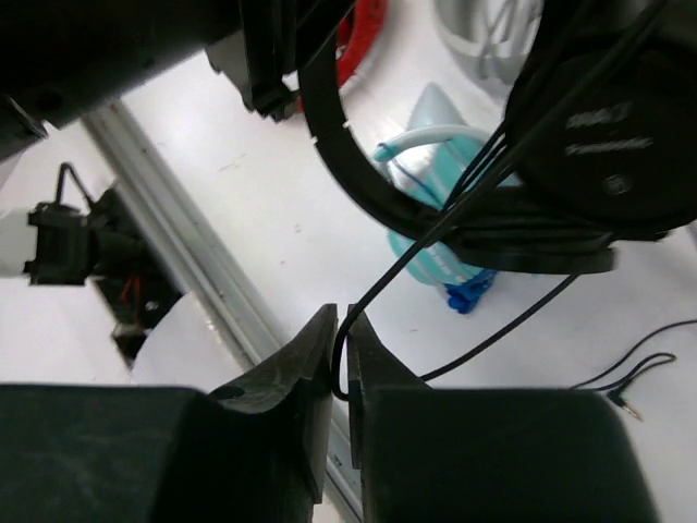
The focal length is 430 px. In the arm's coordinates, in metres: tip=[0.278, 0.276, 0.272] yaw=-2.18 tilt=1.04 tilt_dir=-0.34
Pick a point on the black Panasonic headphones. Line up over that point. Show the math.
Black Panasonic headphones: at (608, 174)
Going straight down, the gripper lands at: (465, 310)
Offset right in the picture ≈ 0.086 m
Offset up in the picture ≈ 0.046 m
Picture right, in the arm's axes = (cos(yaw), sin(yaw)) = (cos(-2.18), sin(-2.18)) = (-0.572, -0.820)
Picture up, in the arm's axes = (-sin(yaw), cos(yaw)) = (0.820, -0.572)
Move = offset right × picture right + offset up × picture up = 0.086 × (-0.572, -0.820) + 0.046 × (0.820, -0.572) = (-0.011, -0.097) m
Goal = tip + move = (0.278, 0.276) + (-0.011, -0.097) = (0.267, 0.179) m
Distance to move = √((-0.011)² + (-0.097)²) = 0.098 m
Lined up already (within 0.02 m)? 0.098 ≥ 0.02, so no
